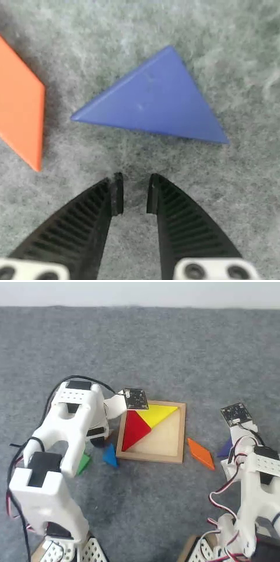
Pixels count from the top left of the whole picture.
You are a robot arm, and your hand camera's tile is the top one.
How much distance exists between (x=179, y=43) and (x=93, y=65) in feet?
0.119

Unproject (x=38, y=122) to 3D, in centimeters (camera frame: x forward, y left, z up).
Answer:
(10.2, 4.0, 0.7)

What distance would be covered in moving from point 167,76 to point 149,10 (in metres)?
0.028

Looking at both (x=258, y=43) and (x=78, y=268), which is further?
(x=258, y=43)

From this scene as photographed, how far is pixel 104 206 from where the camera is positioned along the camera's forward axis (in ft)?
0.336

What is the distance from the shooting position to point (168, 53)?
100 mm

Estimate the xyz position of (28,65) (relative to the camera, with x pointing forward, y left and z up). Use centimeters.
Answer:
(10.5, 4.5, 3.0)

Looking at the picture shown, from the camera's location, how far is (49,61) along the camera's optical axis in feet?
0.348

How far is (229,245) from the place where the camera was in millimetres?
85

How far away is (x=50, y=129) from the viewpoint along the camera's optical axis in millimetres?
113

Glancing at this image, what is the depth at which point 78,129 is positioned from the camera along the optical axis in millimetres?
114

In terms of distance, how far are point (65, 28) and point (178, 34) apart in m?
0.045

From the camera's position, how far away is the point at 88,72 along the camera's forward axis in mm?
108

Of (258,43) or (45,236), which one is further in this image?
(258,43)

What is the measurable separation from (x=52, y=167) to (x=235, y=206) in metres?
0.090

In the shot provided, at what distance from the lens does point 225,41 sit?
11.0cm

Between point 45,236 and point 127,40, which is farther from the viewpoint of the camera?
point 127,40

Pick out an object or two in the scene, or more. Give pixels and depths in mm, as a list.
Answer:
- dark blue triangle (152, 101): 101 mm
